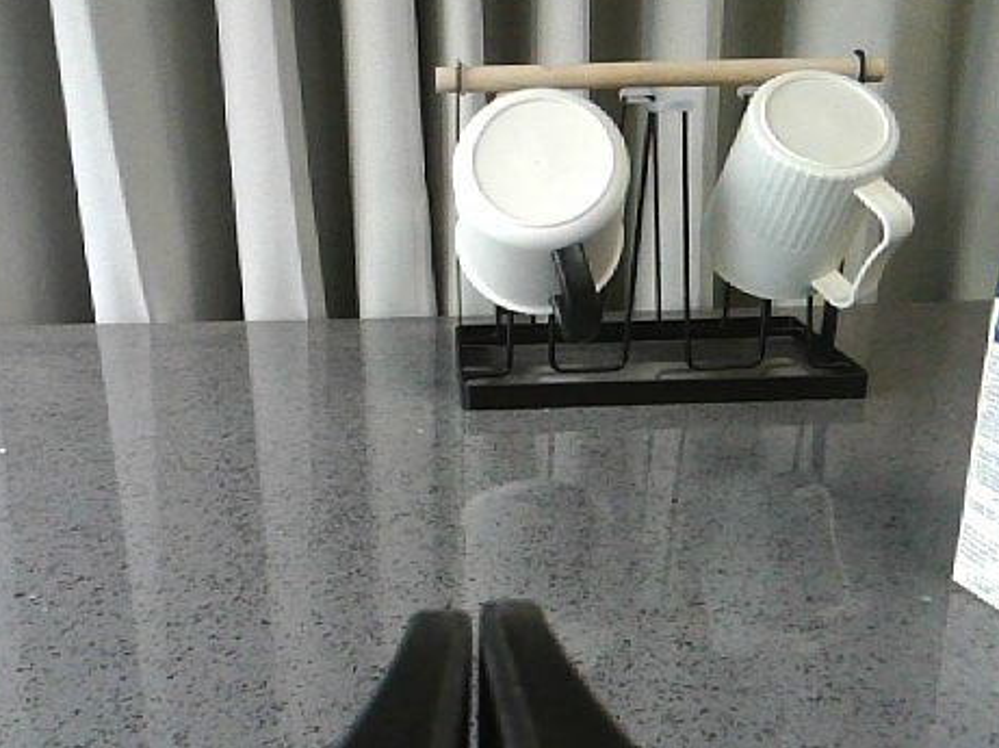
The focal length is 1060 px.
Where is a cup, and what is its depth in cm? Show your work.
Position in the image: (802, 183)
Edges: (776, 298), (861, 86)
Span in pixels = √((861 - 776)² + (298 - 86)²) = 228 px
Physical span ≈ 11.5 cm
Depth = focal length · physical span / span in pixels = 1060 · 11.5 / 228 = 53.5 cm
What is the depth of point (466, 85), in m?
0.580
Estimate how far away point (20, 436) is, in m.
0.553
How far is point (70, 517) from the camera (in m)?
0.458
